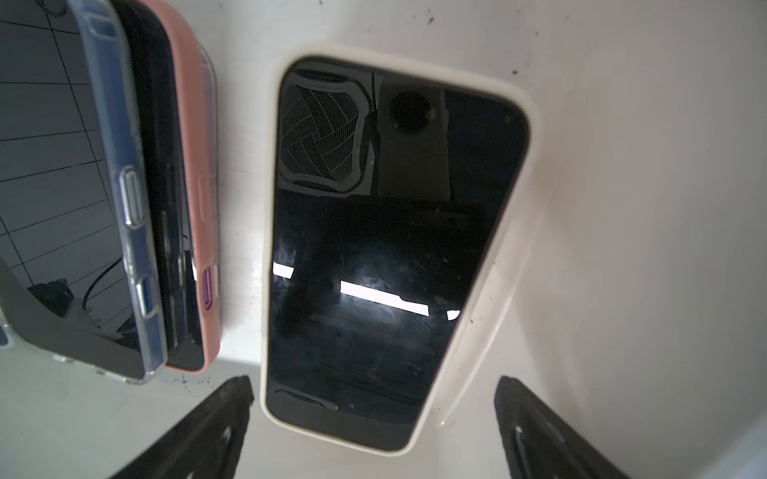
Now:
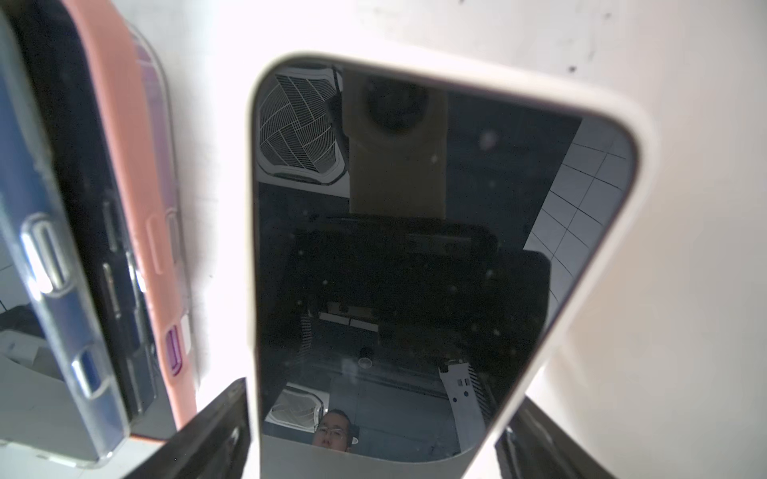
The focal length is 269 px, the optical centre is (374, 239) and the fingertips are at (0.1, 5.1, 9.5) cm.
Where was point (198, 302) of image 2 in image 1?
[225, 257]
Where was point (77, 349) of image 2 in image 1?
[140, 274]
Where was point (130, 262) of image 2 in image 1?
[181, 212]
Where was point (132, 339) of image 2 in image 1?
[175, 279]
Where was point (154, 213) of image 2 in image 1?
[203, 173]
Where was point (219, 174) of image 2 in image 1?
[249, 150]
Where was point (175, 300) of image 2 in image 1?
[211, 246]
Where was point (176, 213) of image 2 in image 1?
[215, 180]
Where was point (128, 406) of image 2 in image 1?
[167, 336]
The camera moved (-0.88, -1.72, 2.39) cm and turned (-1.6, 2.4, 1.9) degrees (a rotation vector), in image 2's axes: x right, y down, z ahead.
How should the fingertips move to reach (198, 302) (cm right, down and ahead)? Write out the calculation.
In image 1: (225, 257)
Lens distortion: small
With the camera's turn undone = (225, 257) rotated by (1.6, -2.4, -1.9) degrees = (211, 255)
Shift in y = 255 - 302 = -47 px
Pixels from centre = 255 - 239 = 16 px
Depth = (focal length × move down - pixels from centre × move ahead) / shift = (269 × (-1.72) - 16 × 2.39) / (-47) = (-462.68 - 38.24) / (-47) = -500.92 / (-47) = 10.7 cm
Right of the camera ≈ -7.0 cm
Down from the camera ≈ 2.3 cm
Offset = (right, down, depth) - fingertips = (-7.0, 2.3, 10.7) - (0.1, 5.1, 9.5) = (-7.1, -2.8, 1.2) cm
Would closing now pinch that exact spot? no
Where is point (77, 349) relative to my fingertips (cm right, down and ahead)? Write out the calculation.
In image 1: (140, 274)
Lens distortion: small
With the camera's turn undone = (140, 274) rotated by (1.6, -2.4, -1.9) degrees = (122, 276)
Shift in y = 276 - 349 = -73 px
Pixels from centre = 276 - 239 = 37 px
Depth = (focal length × move down - pixels from centre × move ahead) / shift = (269 × (-1.72) - 37 × 2.39) / (-73) = (-462.68 - 88.43) / (-73) = -551.11 / (-73) = 7.5 cm
Right of the camera ≈ -8.3 cm
Down from the camera ≈ 2.9 cm
Offset = (right, down, depth) - fingertips = (-8.3, 2.9, 7.5) - (0.1, 5.1, 9.5) = (-8.4, -2.2, -2.0) cm
Would closing now pinch that exact spot? no
